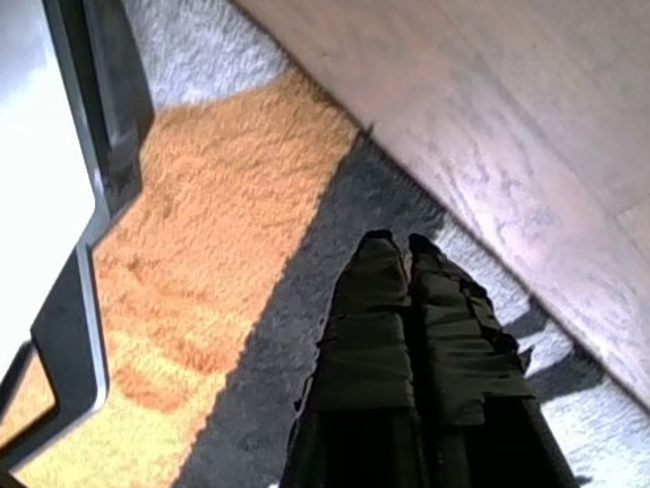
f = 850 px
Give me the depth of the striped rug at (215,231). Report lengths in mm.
651 millimetres, roughly.
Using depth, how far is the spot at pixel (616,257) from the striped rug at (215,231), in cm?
Roughly 29.6 centimetres in a straight line.
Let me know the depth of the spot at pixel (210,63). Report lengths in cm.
Roughly 58.1 centimetres.
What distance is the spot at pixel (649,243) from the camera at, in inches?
The depth is 24.0 inches.
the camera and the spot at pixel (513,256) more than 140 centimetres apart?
No
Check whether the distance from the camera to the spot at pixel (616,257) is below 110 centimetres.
Yes
